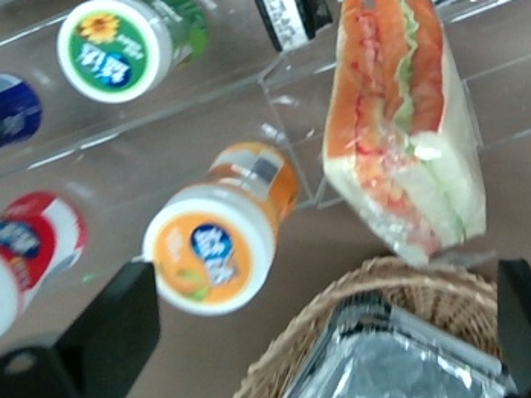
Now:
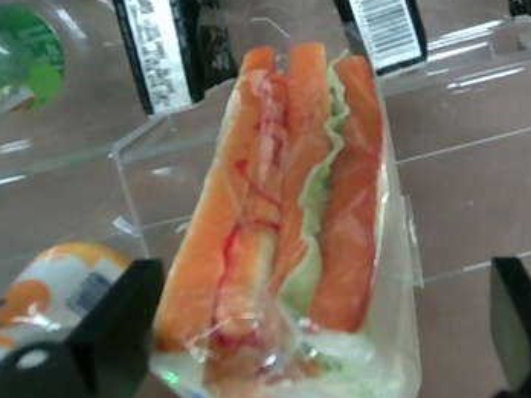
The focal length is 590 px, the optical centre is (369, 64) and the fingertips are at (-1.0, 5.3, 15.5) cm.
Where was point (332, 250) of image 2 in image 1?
[418, 100]
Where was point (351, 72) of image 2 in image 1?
[417, 2]
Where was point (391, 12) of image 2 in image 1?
out of view
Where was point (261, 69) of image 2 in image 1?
[355, 8]
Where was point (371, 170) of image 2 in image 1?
[437, 57]
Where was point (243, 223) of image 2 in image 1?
[363, 94]
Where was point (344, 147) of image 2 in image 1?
[418, 46]
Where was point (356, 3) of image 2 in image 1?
out of view
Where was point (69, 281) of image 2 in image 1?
[247, 162]
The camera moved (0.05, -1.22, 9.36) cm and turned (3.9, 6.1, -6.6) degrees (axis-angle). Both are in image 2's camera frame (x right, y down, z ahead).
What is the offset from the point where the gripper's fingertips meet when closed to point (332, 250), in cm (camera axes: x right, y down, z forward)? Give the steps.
Match in image 1: (418, 100)
Lens distortion: small
Without the rotation = (418, 100) rotated by (-3.9, -6.1, 6.6) degrees = (349, 142)
Parallax in y = 142 - 250 = -108 px
Pixels from centre = 142 - 64 = 78 px
Depth = (focal length × move down - pixels from centre × move ahead) / parallax = (590 × (-1.22) - 78 × 9.36) / (-108) = (-719.8 - 730.08) / (-108) = -1449.88 / (-108) = 13.4 cm
Right of the camera = (x - centre x) × depth / focal length = (332 - 369) × 13.4 / 590 = -0.8 cm
Down from the camera = (y - centre y) × depth / focal length = (250 - 64) × 13.4 / 590 = 4.2 cm
Offset = (right, down, depth) - fingertips = (-0.8, 4.2, 13.4) - (-1.0, 5.3, 15.5) = (0.2, -1.1, -2.1) cm
Would closing now pinch that exact spot? maybe
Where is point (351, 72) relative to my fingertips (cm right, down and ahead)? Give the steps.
Match in image 1: (417, 2)
Lens distortion: small
Without the rotation = (417, 2) rotated by (-3.9, -6.1, 6.6) degrees = (359, 45)
Parallax in y = 45 - 72 = -27 px
Pixels from centre = 45 - 64 = -19 px
Depth = (focal length × move down - pixels from centre × move ahead) / parallax = (590 × (-1.22) - (-19) × 9.36) / (-27) = (-719.8 - (-177.84)) / (-27) = -541.96 / (-27) = 20.1 cm
Right of the camera = (x - centre x) × depth / focal length = (351 - 369) × 20.1 / 590 = -0.6 cm
Down from the camera = (y - centre y) × depth / focal length = (72 - 64) × 20.1 / 590 = 0.3 cm
Offset = (right, down, depth) - fingertips = (-0.6, 0.3, 20.1) - (-1.0, 5.3, 15.5) = (0.4, -5.0, 4.6) cm
Would closing now pinch that exact spot? no
